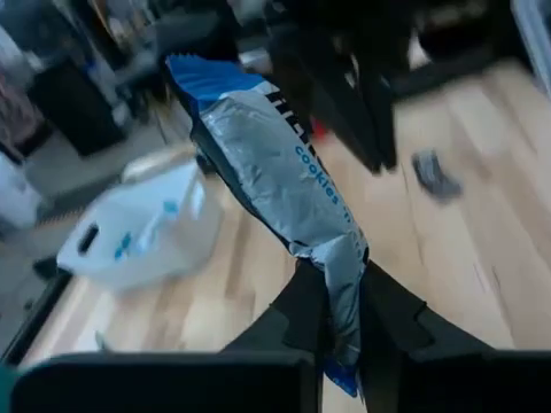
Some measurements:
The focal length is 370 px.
- which of point (180, 270) and the candy bar @ (277, 172) does the camera see from farther away
- point (180, 270)
- Need depth of point (363, 80) from the camera.
- 17.8 centimetres
- Tell me: point (57, 135) or point (515, 132), which is nearer the camera?
- point (515, 132)
- please estimate depth for point (325, 86)
- 17.8 centimetres
- the depth at point (404, 99)?
- 53.5 centimetres
- How far is point (86, 257) from where the picture was taken?
- 53.4 centimetres
- I need the actual distance from point (404, 99) to the candy bar @ (277, 172), not the on-screen one.
- 50.5 centimetres
